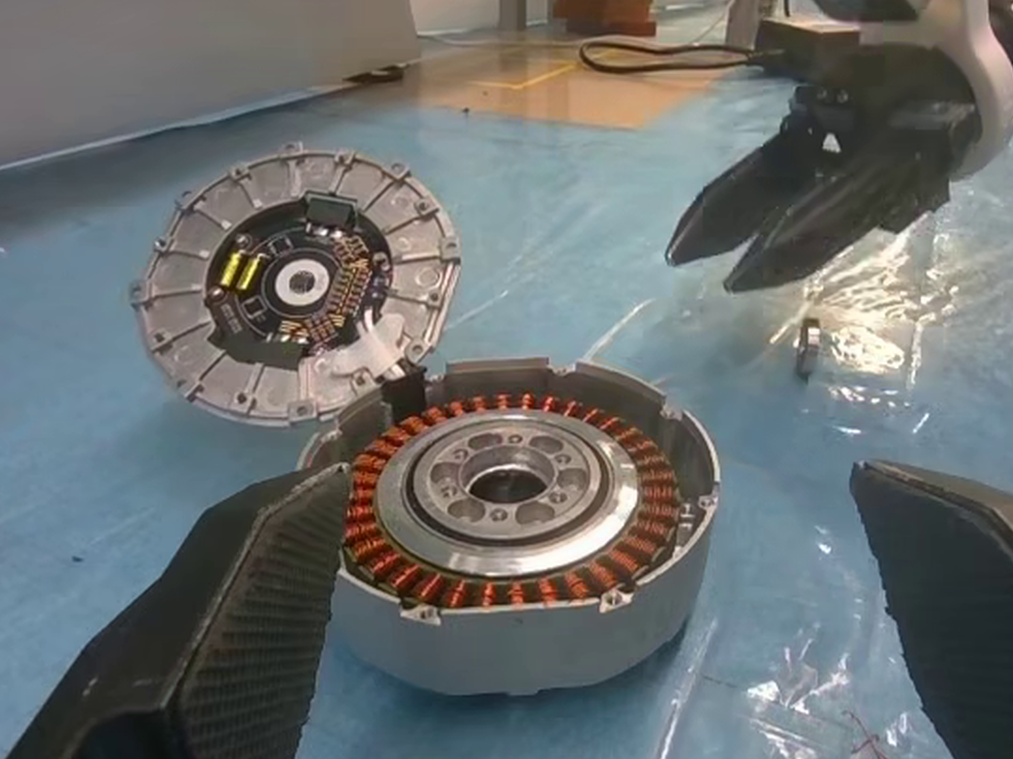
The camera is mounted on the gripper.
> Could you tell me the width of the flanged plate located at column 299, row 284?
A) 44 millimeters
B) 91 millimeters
B
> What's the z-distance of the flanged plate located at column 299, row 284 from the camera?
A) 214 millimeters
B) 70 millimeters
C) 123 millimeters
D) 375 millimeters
A
